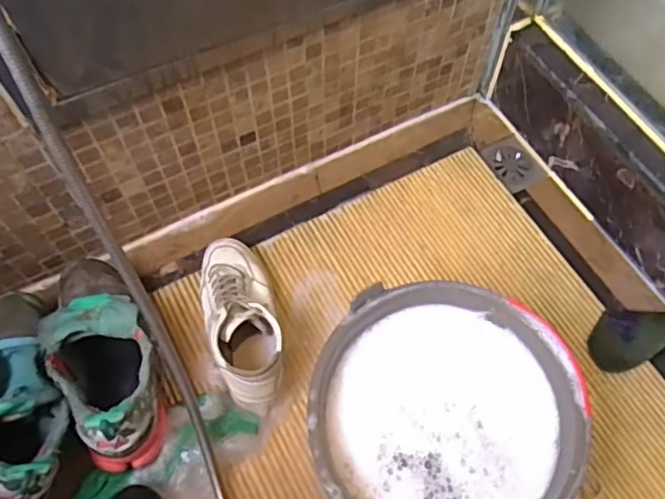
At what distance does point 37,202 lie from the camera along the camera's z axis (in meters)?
0.759

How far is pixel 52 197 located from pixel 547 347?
636 millimetres

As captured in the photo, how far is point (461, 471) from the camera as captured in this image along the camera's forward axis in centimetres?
59.3

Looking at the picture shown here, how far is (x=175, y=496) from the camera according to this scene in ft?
2.309

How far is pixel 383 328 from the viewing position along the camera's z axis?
2.174 ft

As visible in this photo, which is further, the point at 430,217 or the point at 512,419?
the point at 430,217

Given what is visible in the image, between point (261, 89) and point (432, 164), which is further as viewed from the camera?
point (432, 164)

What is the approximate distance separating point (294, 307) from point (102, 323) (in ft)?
0.816

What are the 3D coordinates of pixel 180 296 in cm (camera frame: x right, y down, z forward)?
(-21.8, 6.8, 85.6)

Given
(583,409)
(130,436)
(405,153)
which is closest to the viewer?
(583,409)

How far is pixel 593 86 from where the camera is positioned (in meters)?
0.869

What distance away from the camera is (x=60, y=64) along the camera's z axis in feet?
2.016

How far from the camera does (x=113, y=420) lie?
62.8 cm

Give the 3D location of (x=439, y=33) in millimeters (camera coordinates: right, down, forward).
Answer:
(165, -333, 889)

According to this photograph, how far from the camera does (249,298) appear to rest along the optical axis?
2.565 ft

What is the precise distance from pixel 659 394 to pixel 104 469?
28.40 inches

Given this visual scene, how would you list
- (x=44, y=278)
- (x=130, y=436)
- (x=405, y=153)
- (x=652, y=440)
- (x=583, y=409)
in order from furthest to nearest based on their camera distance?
(x=405, y=153) → (x=44, y=278) → (x=652, y=440) → (x=130, y=436) → (x=583, y=409)

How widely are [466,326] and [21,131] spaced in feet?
1.800

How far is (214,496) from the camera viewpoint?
697mm

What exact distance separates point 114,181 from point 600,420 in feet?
2.356

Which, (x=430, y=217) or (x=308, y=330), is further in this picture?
(x=430, y=217)

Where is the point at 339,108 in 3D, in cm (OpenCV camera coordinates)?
(1.2, -22.1, 91.5)

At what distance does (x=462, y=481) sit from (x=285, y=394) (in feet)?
0.864
